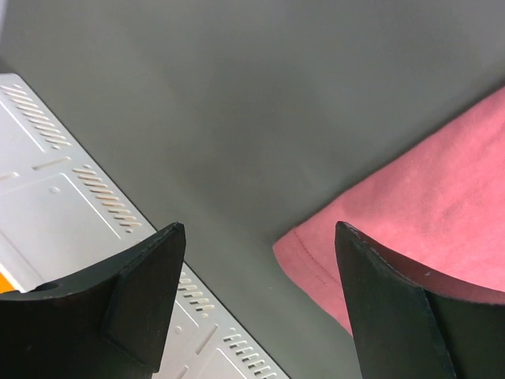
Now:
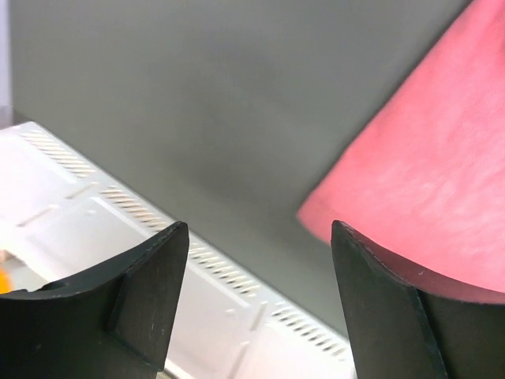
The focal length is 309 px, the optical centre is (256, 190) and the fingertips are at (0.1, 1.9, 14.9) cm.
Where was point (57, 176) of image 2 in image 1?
[31, 141]
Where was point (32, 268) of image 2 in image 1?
out of view
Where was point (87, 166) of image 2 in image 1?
[63, 138]
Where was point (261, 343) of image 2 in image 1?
[204, 369]
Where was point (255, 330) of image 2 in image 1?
[200, 353]
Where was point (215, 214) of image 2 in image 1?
[188, 223]
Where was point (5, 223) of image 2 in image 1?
out of view
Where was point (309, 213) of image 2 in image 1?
[286, 249]
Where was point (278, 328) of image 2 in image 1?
[225, 355]
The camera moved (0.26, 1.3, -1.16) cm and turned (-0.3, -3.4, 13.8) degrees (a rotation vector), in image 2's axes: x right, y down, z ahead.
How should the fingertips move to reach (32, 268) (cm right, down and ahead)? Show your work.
Same point in image 1: out of view, so can't triangulate
Depth ≈ 18.0 cm
Right of the camera ≈ -13.2 cm
Down from the camera ≈ 4.7 cm
Offset = (right, down, depth) − fingertips = (-13.2, 4.7, 18.0) − (0.1, 1.9, 14.9) = (-13.3, 2.8, 3.1) cm
Between the fingers? no
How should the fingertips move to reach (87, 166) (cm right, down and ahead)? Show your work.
Same point in image 1: (63, 138)
Lens distortion: small
With the camera's turn undone = (63, 138) rotated by (0.3, 3.4, -13.8) degrees = (81, 182)
Disparity in y = 182 − 166 = 16 px
Pixels from centre = 182 − 190 = -8 px
Depth = (focal length × move down − pixels from centre × move ahead) ÷ disparity = (309 × 1.3 − (-8) × (-1.16)) ÷ 16 = (401.7 − 9.28) ÷ 16 = 392.42 ÷ 16 = 24.5 cm
Right of the camera = (x − centre x) × depth ÷ focal length = (87 − 256) × 24.5 ÷ 309 = -13.4 cm
Down from the camera = (y − centre y) × depth ÷ focal length = (166 − 190) × 24.5 ÷ 309 = -1.9 cm
Offset = (right, down, depth) − fingertips = (-13.4, -1.9, 24.5) − (0.1, 1.9, 14.9) = (-13.5, -3.8, 9.6) cm
Between the fingers? no
